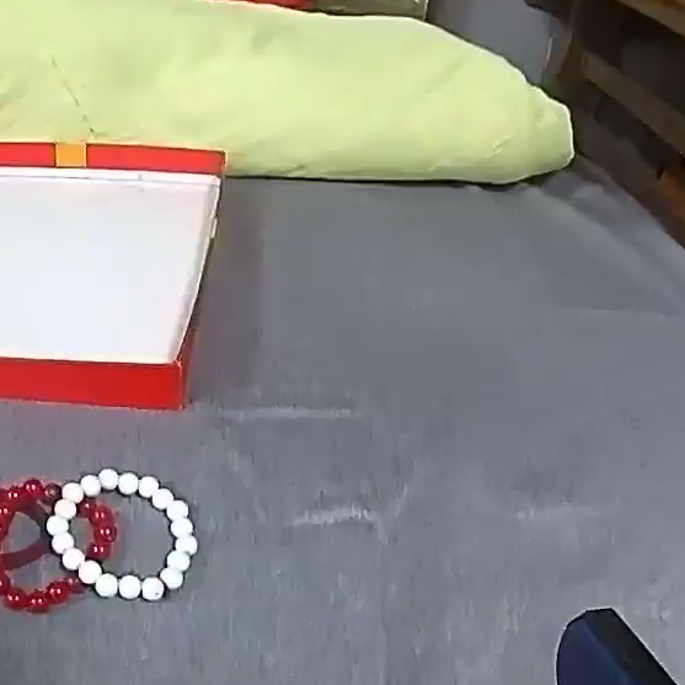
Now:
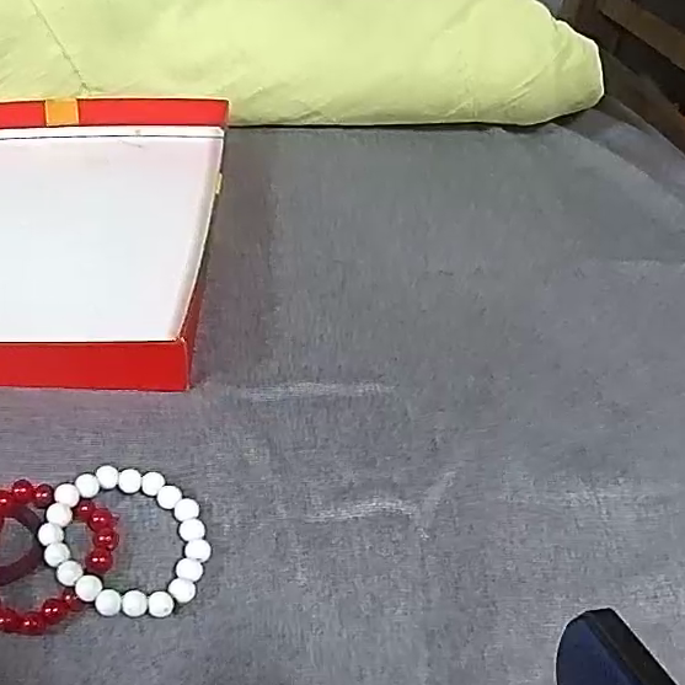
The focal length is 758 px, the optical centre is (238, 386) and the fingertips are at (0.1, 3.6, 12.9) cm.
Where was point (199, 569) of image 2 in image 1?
[186, 560]
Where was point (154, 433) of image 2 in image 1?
[149, 443]
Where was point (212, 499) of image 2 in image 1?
[200, 502]
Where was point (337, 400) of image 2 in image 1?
[312, 422]
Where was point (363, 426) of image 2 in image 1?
[335, 445]
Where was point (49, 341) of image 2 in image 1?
[58, 359]
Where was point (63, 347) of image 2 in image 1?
[70, 365]
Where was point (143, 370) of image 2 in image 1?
[142, 389]
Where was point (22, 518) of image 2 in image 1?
[31, 512]
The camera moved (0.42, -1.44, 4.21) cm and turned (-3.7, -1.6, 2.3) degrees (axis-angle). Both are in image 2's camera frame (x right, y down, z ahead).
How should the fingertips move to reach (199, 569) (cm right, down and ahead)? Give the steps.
In image 1: (186, 560)
Lens distortion: small
Without the rotation = (186, 560) rotated by (3.7, 1.6, -2.3) degrees = (214, 510)
Disparity in y = 510 - 569 = -59 px
Pixels from centre = 510 - 386 = 124 px
Depth = (focal length * move down - pixels from centre * move ahead) / disparity = (758 * (-1.44) - 124 * 4.21) / (-59) = (-1091.52 - 522.04) / (-59) = -1613.56 / (-59) = 27.3 cm
Right of the camera = (x - centre x) * depth / focal length = (199 - 238) * 27.3 / 758 = -1.4 cm
Down from the camera = (y - centre y) * depth / focal length = (569 - 386) * 27.3 / 758 = 6.6 cm
From the fingertips = (right, down, depth) - fingertips = (-1.4, 6.6, 27.3) - (0.1, 3.6, 12.9) = (-1.5, 3.0, 14.4) cm
Would the fingertips close on that exact spot? no
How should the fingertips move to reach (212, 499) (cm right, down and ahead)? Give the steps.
In image 1: (200, 502)
Lens distortion: small
Without the rotation = (200, 502) rotated by (3.7, 1.6, -2.3) degrees = (225, 453)
Disparity in y = 453 - 499 = -46 px
Pixels from centre = 453 - 386 = 67 px
Depth = (focal length * move down - pixels from centre * move ahead) / disparity = (758 * (-1.44) - 67 * 4.21) / (-46) = (-1091.52 - 282.07) / (-46) = -1373.59 / (-46) = 29.9 cm
Right of the camera = (x - centre x) * depth / focal length = (212 - 238) * 29.9 / 758 = -1.0 cm
Down from the camera = (y - centre y) * depth / focal length = (499 - 386) * 29.9 / 758 = 4.5 cm
From the fingertips = (right, down, depth) - fingertips = (-1.0, 4.5, 29.9) - (0.1, 3.6, 12.9) = (-1.1, 0.9, 17.0) cm
Would the fingertips close on that exact spot? no
